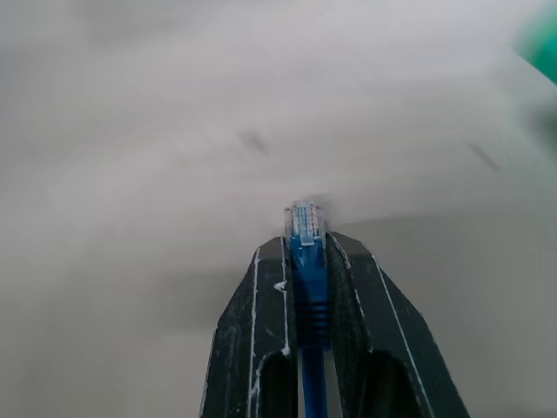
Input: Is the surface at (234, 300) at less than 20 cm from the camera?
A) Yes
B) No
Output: A) Yes
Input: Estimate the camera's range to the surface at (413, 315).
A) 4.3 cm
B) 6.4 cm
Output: B) 6.4 cm
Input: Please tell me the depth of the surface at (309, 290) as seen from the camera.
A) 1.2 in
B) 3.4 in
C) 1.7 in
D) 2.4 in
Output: B) 3.4 in
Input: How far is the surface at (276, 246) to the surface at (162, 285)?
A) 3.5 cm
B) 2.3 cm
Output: A) 3.5 cm
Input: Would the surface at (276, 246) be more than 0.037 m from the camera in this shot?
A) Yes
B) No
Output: A) Yes
